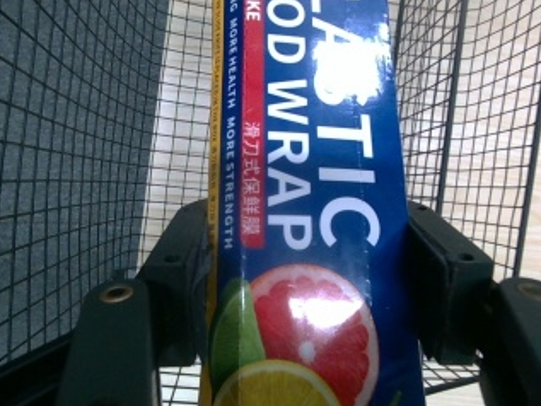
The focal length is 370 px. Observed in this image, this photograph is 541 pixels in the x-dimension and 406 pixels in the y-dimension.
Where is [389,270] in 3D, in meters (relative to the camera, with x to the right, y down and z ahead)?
(0.026, 0.015, 0.083)

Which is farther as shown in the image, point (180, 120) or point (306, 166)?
point (180, 120)

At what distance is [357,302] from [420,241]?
20 millimetres

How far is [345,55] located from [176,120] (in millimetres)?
249

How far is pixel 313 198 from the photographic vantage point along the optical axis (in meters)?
0.082

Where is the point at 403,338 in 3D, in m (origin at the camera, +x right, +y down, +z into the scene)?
(0.029, 0.029, 0.080)

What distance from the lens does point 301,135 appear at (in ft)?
0.281

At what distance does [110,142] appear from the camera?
0.808ft

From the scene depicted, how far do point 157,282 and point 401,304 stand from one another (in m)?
0.052

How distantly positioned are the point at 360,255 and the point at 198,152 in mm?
261

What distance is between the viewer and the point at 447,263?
7.4 centimetres

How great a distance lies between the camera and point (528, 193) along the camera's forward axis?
0.730 ft

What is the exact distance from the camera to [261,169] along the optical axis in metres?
0.082

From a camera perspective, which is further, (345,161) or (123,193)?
(123,193)

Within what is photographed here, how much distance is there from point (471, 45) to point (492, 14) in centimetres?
2.9

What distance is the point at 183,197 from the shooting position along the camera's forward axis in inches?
12.74

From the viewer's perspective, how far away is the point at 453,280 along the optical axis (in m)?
0.072

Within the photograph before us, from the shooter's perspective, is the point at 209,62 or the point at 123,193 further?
the point at 209,62

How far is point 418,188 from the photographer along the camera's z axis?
1.111 ft

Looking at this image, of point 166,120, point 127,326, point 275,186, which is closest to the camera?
point 127,326

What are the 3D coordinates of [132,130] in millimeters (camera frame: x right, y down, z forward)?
(-105, -55, 279)

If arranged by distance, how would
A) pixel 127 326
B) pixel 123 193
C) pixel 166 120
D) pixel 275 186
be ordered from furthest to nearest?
pixel 166 120 → pixel 123 193 → pixel 275 186 → pixel 127 326

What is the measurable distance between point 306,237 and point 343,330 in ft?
0.067
